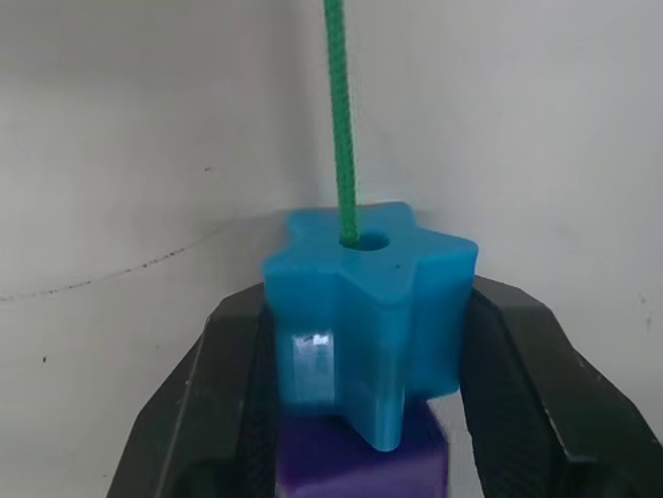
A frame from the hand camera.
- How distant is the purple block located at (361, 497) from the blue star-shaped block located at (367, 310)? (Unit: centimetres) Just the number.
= 3.5
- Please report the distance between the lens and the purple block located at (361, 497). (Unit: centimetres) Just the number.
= 8.8
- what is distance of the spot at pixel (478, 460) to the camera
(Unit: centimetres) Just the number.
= 8.3
